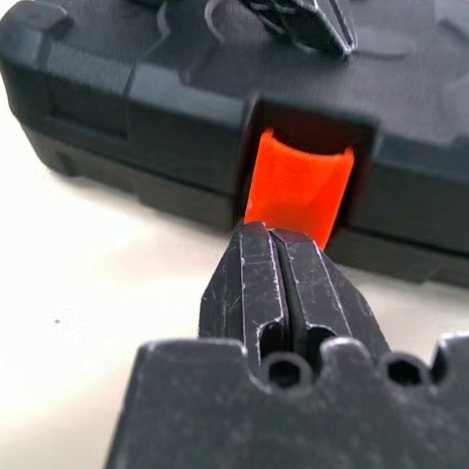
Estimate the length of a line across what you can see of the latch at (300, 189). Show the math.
Real size ≈ 2.8 cm
Edges: (251, 179), (342, 199)
Size in pixels = sqrt((342 - 251)^2 + (199 - 179)^2) = 93 px
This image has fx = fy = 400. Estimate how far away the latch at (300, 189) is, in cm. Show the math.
Depth = focal length * real size / size in pixels = 400 * 2.8 / 93 = 12.0 cm
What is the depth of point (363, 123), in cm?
11.3
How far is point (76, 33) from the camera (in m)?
0.133
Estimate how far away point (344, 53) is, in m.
0.136
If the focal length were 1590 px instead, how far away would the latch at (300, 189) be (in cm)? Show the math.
Depth = focal length * real size / size in pixels = 1590 * 2.8 / 93 = 47.9 cm
